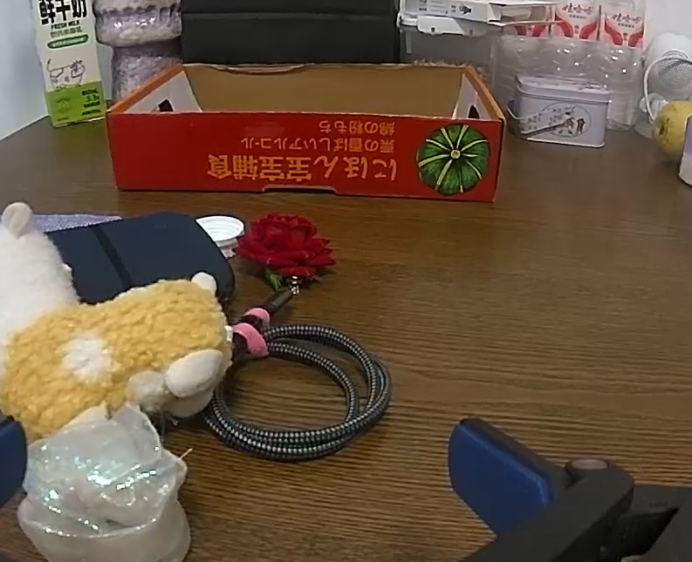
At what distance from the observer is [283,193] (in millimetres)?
523

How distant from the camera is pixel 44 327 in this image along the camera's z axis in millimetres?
235

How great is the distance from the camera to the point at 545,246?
45.3 centimetres

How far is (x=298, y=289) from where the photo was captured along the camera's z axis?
1.276 feet

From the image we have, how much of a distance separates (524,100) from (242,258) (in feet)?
1.310

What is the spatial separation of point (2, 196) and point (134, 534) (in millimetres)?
459

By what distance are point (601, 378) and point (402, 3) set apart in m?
0.582

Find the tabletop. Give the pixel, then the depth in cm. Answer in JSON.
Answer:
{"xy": [630, 338], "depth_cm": 35.2}

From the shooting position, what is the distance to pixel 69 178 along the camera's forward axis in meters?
0.568

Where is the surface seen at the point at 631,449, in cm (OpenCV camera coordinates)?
(13.4, 7.6, 27.2)

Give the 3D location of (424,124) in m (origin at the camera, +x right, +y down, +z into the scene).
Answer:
(0.062, -0.119, 0.487)

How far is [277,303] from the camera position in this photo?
34.1cm

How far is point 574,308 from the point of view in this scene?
379mm

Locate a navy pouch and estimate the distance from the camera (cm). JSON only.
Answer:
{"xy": [143, 255], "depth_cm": 34.1}

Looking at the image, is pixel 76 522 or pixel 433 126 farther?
pixel 433 126

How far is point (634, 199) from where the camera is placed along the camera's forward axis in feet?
1.771

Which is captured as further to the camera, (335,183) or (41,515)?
(335,183)

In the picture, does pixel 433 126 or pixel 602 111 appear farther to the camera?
pixel 602 111

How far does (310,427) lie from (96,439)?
11.1cm
